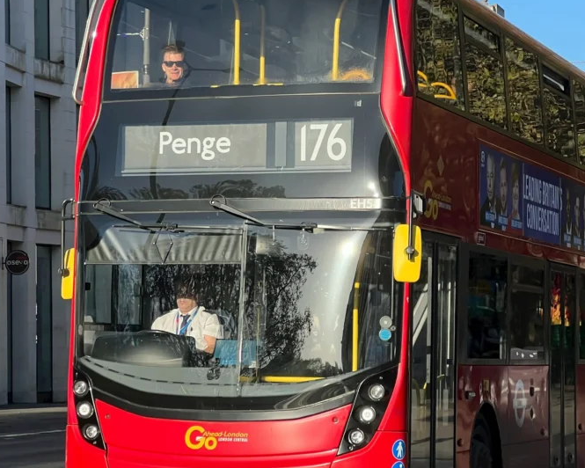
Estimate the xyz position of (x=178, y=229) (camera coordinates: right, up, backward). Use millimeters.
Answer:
(-809, 34, -11638)

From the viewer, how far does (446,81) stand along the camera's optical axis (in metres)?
12.5

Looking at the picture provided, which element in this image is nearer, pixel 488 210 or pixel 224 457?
pixel 224 457

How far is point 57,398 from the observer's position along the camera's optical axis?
42272 mm

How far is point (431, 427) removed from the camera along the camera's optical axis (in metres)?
11.9

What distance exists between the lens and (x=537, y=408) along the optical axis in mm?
14981

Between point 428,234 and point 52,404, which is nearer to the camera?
point 428,234

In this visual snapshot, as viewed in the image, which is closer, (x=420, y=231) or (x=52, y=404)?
(x=420, y=231)

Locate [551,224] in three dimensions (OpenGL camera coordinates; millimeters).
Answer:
(2430, 86, -15381)

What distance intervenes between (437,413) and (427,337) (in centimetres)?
62

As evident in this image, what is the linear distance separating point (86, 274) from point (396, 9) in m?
2.91

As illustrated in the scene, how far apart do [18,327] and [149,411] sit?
95.6ft

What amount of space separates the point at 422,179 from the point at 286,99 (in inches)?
44.5

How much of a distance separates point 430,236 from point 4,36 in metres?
28.9

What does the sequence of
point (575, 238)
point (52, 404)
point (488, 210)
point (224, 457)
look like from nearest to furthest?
point (224, 457)
point (488, 210)
point (575, 238)
point (52, 404)

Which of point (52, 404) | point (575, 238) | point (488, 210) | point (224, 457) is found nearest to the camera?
point (224, 457)

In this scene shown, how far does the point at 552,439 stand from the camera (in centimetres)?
1554

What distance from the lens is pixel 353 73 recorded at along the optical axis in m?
11.6

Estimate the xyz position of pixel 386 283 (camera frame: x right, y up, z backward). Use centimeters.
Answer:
(65, -35, -1142)

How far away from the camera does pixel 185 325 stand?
1144 centimetres

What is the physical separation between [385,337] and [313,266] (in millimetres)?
697

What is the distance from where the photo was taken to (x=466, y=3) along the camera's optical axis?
13375mm

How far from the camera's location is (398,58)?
11.6m
